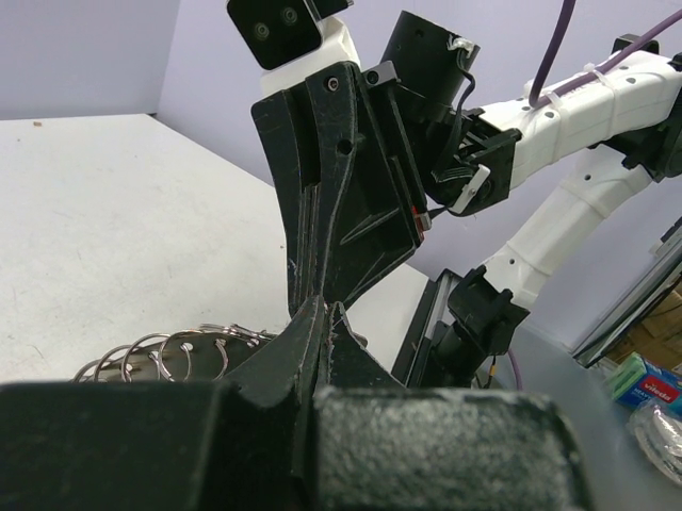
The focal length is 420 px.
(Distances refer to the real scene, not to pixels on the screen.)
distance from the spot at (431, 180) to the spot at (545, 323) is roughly 64.4 cm
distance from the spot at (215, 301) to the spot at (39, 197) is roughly 26.9 cm
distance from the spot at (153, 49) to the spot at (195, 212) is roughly 43.7 cm
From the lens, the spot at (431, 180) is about 29.3 cm away.
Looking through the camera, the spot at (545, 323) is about 81.2 cm away.
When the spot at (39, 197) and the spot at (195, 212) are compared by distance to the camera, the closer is the spot at (39, 197).
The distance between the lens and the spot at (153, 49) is 85.3 cm.
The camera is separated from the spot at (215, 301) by 50.8 cm.
